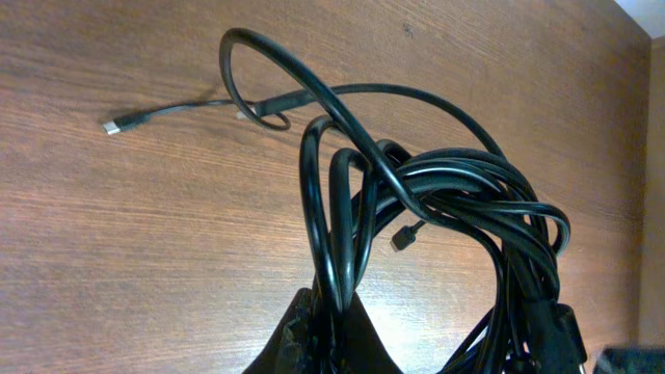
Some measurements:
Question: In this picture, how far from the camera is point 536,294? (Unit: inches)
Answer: Depth: 4.3 in.

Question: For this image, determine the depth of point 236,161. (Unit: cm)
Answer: It's roughly 27.3 cm from the lens.

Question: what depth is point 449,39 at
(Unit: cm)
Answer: That's 40.5 cm.

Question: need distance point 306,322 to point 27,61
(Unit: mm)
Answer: roughly 251 mm

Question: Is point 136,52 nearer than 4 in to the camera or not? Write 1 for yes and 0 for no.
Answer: 0

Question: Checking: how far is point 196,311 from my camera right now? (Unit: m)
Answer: 0.257 m.

